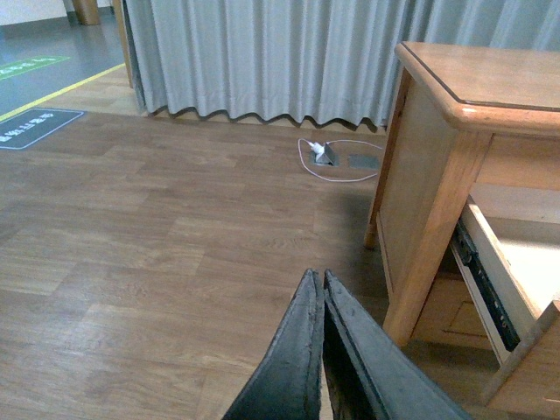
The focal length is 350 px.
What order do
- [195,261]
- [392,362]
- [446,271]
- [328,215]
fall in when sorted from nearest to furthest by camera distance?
[392,362], [446,271], [195,261], [328,215]

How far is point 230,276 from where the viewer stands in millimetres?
873

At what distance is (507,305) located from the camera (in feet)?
1.09

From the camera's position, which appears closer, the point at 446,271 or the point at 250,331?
the point at 446,271

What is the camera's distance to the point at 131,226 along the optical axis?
101.2cm

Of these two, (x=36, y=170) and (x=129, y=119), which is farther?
(x=129, y=119)

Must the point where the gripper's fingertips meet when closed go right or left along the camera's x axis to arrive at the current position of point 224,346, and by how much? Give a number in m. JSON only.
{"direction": "left", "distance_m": 0.121}

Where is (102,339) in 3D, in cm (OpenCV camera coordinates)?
(-36.1, 25.3, 70.7)

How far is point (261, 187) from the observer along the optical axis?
1.22 meters

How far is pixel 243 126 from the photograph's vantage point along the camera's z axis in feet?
5.47

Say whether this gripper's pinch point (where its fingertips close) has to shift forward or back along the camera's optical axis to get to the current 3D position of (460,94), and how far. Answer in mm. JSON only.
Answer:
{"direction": "forward", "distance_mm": 270}

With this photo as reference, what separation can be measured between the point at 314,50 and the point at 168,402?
1.41 metres

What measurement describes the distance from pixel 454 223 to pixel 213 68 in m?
1.44

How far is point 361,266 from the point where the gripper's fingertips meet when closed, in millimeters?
854

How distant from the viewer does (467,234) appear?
16.92 inches

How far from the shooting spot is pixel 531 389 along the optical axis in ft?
1.02

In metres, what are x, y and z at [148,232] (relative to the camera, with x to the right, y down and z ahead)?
(-0.375, 0.049, 0.995)

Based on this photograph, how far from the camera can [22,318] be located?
29.24 inches

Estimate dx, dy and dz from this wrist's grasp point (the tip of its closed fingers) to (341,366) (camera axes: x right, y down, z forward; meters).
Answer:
(0.004, 0.009, -0.032)

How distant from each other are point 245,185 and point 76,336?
69.4 centimetres

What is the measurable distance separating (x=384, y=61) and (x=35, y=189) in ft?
4.71

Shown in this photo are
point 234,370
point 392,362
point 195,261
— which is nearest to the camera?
point 392,362

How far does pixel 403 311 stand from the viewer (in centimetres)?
55.1

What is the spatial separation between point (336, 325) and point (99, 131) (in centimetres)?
171.2

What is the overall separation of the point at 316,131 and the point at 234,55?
0.50m

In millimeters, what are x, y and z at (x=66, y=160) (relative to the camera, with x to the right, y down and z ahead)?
(-799, -206, 1301)

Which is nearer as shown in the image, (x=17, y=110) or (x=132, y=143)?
(x=132, y=143)
